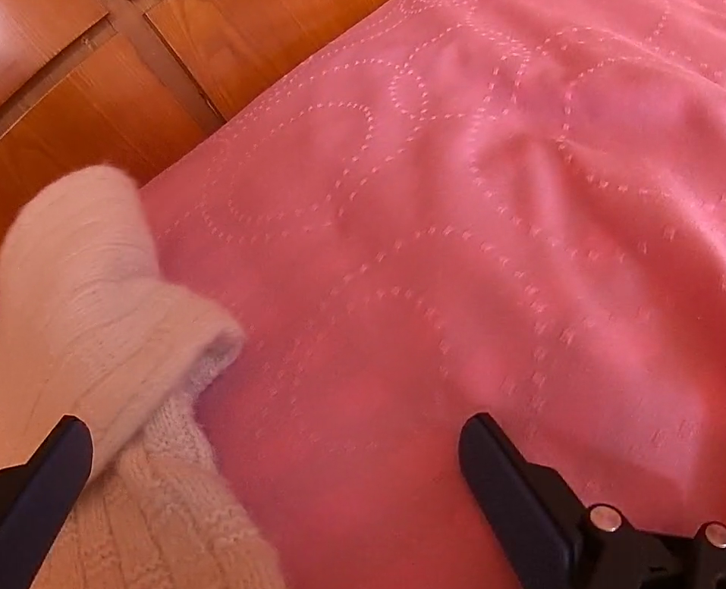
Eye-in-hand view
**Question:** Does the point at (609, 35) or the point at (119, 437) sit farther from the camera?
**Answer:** The point at (609, 35)

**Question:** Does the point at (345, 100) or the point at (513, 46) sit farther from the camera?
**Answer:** The point at (345, 100)

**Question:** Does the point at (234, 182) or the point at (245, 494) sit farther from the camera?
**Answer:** The point at (234, 182)

